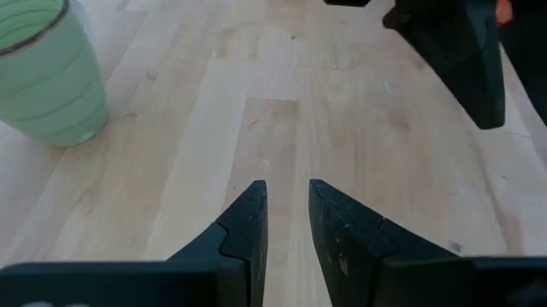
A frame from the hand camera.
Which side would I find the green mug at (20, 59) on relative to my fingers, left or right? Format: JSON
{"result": "left"}

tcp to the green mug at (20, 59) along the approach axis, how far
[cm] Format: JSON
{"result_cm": 8.8}

